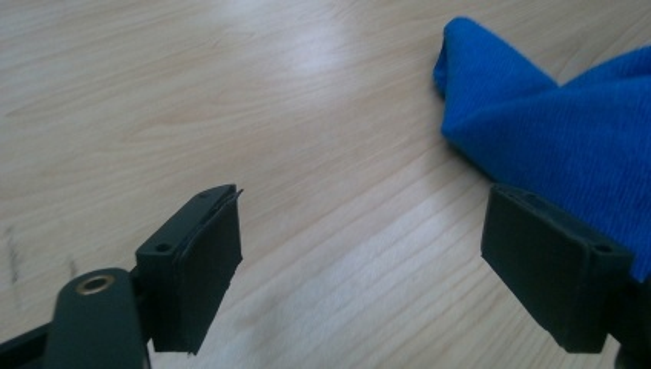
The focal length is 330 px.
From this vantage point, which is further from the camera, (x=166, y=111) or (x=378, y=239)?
(x=166, y=111)

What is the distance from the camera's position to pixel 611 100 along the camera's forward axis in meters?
0.128

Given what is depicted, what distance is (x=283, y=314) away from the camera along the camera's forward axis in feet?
0.446

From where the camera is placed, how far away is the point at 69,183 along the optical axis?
0.167 metres

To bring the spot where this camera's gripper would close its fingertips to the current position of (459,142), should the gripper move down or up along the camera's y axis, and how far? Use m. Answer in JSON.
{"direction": "up", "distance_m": 0.029}

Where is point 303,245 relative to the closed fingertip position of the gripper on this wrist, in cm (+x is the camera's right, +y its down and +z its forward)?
(-2.0, 2.0, 4.0)

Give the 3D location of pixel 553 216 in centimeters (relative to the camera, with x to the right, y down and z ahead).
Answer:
(5.1, 0.7, 7.4)

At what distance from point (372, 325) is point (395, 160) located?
8.6 centimetres

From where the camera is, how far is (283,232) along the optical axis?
0.512ft

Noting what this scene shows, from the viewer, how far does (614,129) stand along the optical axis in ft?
0.415

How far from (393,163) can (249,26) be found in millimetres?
157

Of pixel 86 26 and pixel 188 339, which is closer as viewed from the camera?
pixel 188 339

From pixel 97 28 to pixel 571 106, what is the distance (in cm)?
29.9

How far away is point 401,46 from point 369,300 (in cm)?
18.2

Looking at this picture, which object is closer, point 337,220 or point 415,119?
point 337,220

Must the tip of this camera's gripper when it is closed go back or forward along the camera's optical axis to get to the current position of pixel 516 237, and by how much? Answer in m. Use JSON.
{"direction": "back", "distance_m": 0.033}

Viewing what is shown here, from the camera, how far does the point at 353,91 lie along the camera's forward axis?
0.211m

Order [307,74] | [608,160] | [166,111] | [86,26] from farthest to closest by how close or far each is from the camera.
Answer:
[86,26], [307,74], [166,111], [608,160]

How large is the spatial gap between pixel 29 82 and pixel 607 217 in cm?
31.4

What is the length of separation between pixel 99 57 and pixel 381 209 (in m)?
0.213

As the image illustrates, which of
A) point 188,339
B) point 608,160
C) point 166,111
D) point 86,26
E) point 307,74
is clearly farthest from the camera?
point 86,26

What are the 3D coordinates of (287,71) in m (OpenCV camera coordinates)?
(-0.025, -0.075, 0.220)

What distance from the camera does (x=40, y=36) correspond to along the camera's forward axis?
23.3cm

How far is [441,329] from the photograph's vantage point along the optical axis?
0.442 ft

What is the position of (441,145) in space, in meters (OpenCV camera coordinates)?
(0.065, -0.022, 0.189)

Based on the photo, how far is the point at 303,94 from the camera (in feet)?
0.684

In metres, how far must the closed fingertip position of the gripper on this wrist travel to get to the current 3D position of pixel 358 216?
0.050
